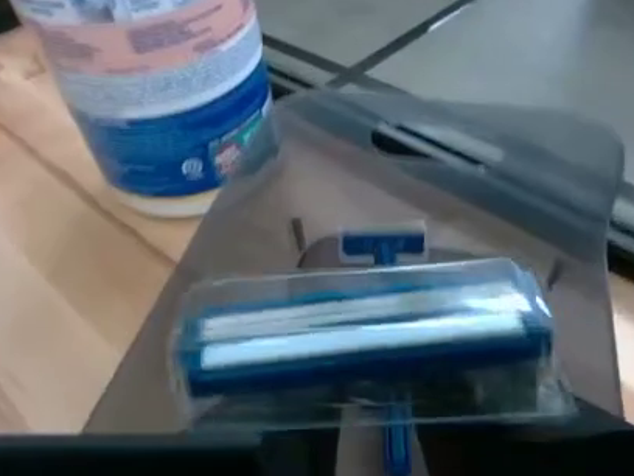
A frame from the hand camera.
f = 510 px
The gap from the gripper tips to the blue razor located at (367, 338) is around 0.058 meters.
